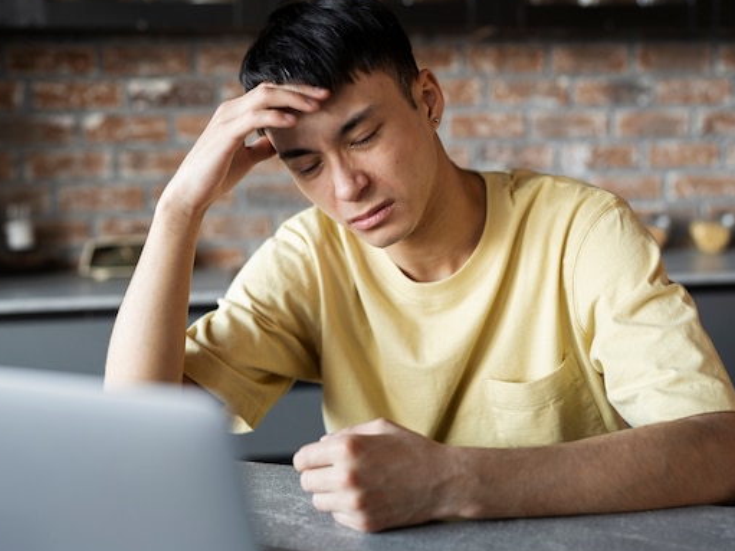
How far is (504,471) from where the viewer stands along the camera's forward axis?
35.5 inches

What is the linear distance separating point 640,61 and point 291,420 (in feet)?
4.70

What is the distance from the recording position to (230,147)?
127 cm

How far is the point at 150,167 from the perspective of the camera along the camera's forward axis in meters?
2.69

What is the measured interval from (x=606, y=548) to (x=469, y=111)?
6.72 feet

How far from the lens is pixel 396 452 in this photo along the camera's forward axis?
0.89 meters

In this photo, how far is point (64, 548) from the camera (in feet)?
1.70

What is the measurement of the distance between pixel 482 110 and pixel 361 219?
1.64 meters

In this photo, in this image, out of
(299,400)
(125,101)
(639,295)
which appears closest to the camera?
(639,295)

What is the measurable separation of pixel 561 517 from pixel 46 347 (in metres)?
1.57

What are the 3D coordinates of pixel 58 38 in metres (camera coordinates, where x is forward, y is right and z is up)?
(2.62, -0.83, 0.63)

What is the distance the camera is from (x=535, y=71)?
9.05 ft

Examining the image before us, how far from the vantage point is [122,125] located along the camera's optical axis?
105 inches

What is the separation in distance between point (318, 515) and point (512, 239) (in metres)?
0.52

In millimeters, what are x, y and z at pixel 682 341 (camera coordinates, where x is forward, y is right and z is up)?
(1086, 346, -73)

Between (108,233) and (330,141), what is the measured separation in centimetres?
167

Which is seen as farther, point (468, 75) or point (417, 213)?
point (468, 75)

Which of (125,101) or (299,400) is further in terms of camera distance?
(125,101)

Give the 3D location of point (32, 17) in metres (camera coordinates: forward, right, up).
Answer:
(2.36, -0.80, 0.62)

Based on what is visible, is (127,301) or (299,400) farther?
(299,400)

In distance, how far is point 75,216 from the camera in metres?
2.71

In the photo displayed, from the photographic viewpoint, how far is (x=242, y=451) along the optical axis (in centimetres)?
223

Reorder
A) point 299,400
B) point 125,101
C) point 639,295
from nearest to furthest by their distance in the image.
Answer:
point 639,295 < point 299,400 < point 125,101
